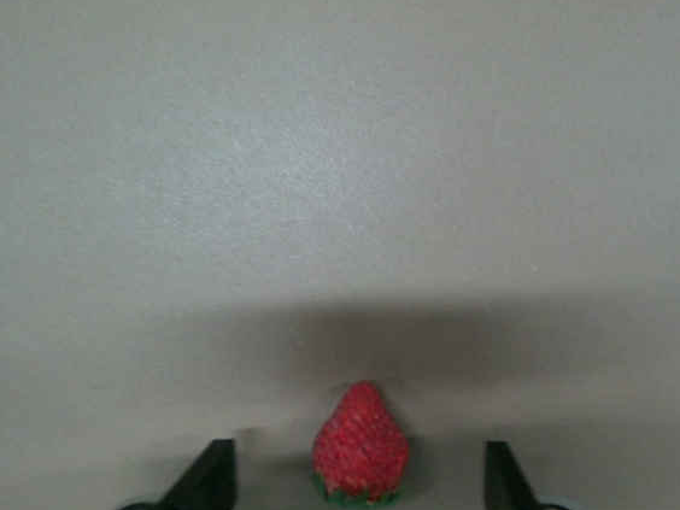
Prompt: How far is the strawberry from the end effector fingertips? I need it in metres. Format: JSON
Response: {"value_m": 0.021}

